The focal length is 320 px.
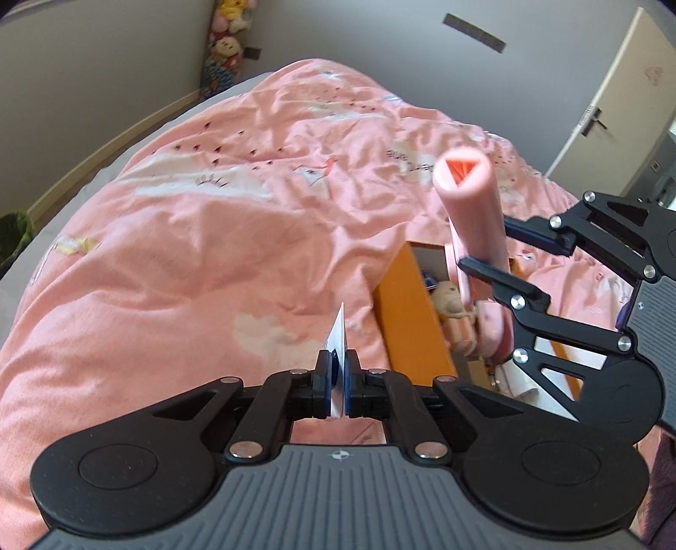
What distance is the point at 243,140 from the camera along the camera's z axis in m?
0.555

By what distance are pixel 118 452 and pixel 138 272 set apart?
0.770ft

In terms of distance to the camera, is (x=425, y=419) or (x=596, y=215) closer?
(x=425, y=419)

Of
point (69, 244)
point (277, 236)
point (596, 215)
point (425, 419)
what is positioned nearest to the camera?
point (425, 419)

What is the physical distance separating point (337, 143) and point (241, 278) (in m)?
0.437

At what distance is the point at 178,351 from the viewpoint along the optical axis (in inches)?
8.55

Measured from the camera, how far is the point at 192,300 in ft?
0.935

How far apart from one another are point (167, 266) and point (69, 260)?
0.107 m

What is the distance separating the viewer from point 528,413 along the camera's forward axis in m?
0.066

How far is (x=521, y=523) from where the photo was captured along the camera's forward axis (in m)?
0.035

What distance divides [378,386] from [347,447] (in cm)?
4.4

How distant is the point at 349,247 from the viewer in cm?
42.6

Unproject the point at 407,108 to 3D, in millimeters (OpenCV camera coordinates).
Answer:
(244, -620, 983)

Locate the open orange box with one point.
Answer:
(412, 321)

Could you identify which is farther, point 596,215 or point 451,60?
point 451,60

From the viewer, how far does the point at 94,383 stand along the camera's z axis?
0.150 meters

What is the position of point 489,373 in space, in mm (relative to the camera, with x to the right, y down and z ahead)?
(214, 130, 403)

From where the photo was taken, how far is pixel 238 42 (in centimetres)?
153.9
